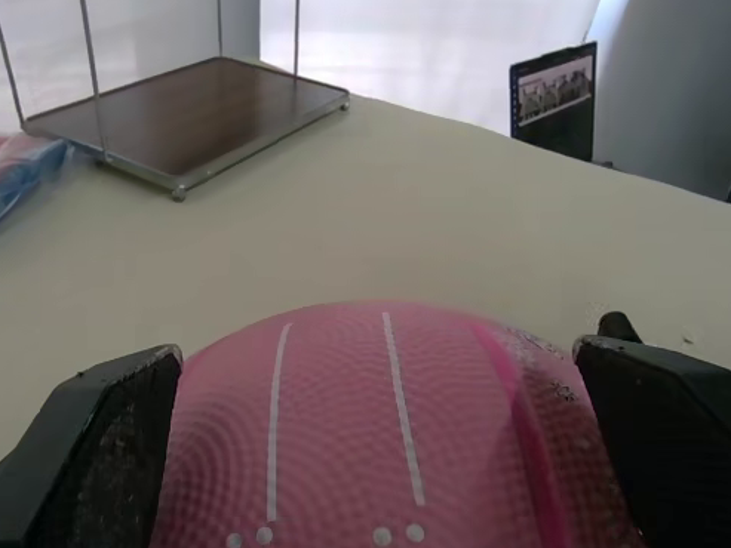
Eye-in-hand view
(1) Does the point at (519, 341) lie farther from the camera than the point at (160, 416)?
[A] No
[B] Yes
Solution: B
(2) How far from the camera would you say the point at (555, 434) is?
[A] 9.4 centimeters
[B] 4.8 centimeters
Solution: A
(3) In this picture, how far from the camera is the point at (352, 485)?
[A] 18.1 centimeters
[B] 8.3 centimeters
Solution: B
(4) hey which is further back, the point at (328, 344) or the point at (500, 493)
[A] the point at (328, 344)
[B] the point at (500, 493)
Solution: A
(5) Depth reading at the point at (611, 403)?
[A] 18.9 centimeters
[B] 8.9 centimeters
Solution: B
(6) Q: distance between the point at (352, 485) and the point at (611, 403)?
[A] 2.4 centimeters
[B] 1.5 centimeters
[C] 4.1 centimeters
Solution: C
